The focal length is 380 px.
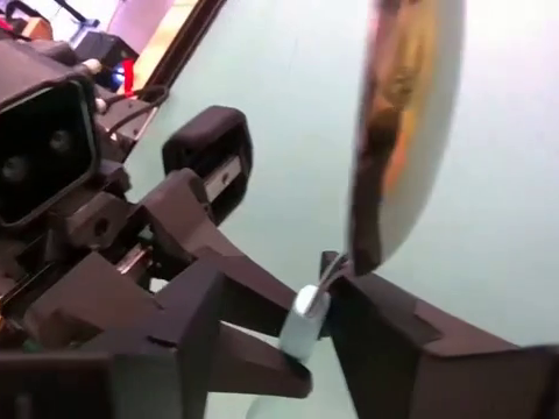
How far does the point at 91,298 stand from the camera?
10.9 centimetres

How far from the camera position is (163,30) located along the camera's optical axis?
56.8cm

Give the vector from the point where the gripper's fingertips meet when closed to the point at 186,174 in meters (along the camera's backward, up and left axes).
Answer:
(-0.039, 0.033, 0.037)

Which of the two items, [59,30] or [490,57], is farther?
[59,30]

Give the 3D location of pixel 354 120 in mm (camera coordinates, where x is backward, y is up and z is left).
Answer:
(-316, 73, -60)

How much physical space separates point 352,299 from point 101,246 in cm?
9.8

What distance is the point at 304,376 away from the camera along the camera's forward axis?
111 millimetres

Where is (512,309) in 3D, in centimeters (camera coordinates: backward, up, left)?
(-21.1, -5.3, -12.3)

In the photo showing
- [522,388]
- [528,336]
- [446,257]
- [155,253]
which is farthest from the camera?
[446,257]

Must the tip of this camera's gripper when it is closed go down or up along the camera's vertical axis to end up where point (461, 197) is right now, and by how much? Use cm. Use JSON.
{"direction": "up", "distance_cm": 2.6}

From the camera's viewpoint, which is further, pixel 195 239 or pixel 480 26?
pixel 480 26

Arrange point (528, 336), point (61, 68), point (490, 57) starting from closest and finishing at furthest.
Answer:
1. point (61, 68)
2. point (528, 336)
3. point (490, 57)

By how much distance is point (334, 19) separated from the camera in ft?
1.237

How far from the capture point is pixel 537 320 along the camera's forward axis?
8.04 inches

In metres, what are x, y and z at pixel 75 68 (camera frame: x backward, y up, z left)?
(-0.124, 0.049, 0.071)

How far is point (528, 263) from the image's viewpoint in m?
0.216

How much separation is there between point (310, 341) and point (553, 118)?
0.730 ft

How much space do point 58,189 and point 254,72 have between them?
12.66 inches

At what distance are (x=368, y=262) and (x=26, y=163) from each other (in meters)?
0.110

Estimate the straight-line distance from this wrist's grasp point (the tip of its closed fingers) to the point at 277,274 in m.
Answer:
0.188

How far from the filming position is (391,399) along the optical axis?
0.071m

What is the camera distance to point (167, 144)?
6.66 inches

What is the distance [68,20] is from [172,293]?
12.489 ft

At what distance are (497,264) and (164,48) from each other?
48.6 cm

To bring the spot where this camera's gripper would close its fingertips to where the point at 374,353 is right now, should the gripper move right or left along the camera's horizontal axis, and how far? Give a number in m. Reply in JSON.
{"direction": "right", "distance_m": 0.019}

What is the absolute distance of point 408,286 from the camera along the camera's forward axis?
0.242 metres

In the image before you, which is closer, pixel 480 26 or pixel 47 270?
pixel 47 270
